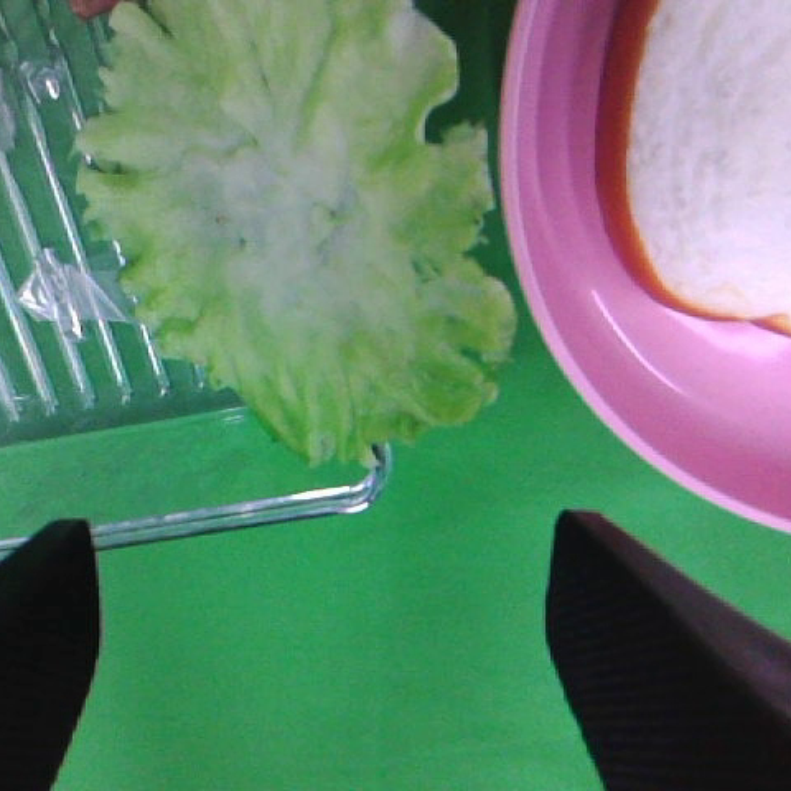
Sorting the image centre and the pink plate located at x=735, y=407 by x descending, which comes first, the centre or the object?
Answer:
The object.
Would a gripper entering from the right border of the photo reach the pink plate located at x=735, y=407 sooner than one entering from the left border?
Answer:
Yes.
